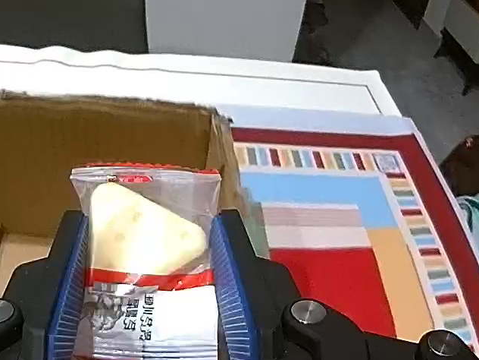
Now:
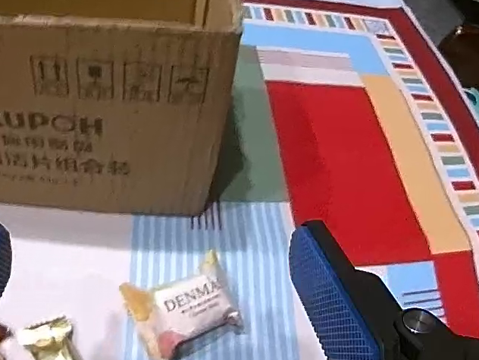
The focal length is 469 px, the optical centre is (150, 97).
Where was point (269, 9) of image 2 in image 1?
[275, 150]
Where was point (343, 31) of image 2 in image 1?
[352, 173]
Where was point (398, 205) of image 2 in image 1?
out of view
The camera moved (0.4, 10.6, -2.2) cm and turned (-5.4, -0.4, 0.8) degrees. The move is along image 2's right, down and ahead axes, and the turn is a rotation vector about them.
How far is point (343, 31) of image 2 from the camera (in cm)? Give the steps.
In image 1: (352, 173)
Lens distortion: too large to triangulate
Estimated depth ≈ 48.1 cm
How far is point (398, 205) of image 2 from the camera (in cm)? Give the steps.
In image 1: out of view, so can't triangulate
Estimated depth ≈ 30.5 cm
